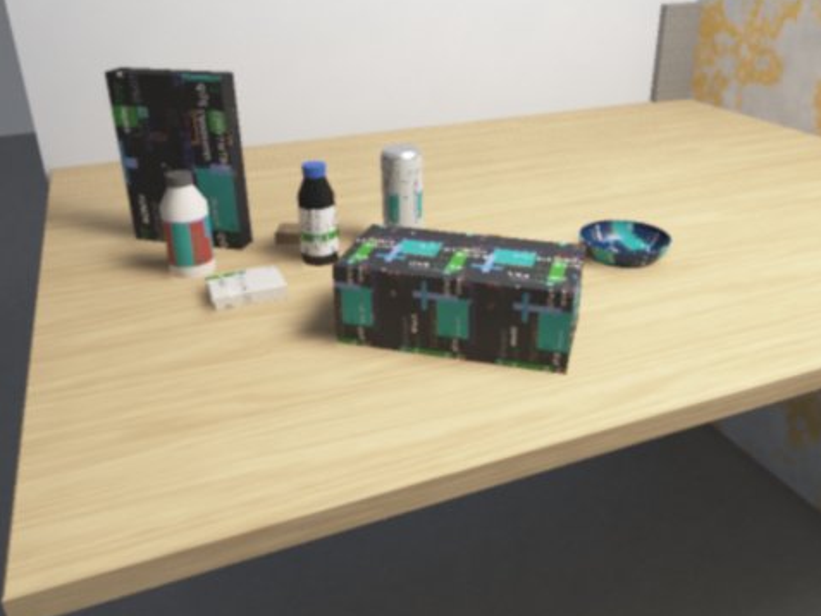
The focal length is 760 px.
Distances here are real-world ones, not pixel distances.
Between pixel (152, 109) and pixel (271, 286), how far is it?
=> 29.2 cm
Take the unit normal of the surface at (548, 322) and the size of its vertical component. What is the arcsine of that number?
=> 0°
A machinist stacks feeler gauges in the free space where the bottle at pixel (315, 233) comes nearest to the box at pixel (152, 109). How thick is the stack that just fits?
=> 9.0 cm
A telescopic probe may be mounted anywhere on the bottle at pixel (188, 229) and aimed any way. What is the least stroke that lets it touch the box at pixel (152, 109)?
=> 4.1 cm
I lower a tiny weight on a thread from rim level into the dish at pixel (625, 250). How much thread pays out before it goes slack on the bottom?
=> 2.3 cm
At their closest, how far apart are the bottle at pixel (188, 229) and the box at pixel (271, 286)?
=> 4.1 cm
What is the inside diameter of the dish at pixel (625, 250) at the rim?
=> 11.4 cm
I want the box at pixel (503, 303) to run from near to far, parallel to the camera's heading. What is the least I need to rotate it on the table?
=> 73°
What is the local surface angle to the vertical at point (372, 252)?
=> 90°
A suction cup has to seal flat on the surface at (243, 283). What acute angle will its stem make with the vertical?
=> 1°
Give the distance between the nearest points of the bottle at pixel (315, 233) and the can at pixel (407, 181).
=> 6.4 cm
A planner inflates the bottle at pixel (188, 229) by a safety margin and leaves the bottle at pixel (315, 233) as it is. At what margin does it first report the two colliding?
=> 11.0 cm
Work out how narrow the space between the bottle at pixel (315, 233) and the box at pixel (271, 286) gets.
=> 5.0 cm
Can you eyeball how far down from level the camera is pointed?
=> 28°
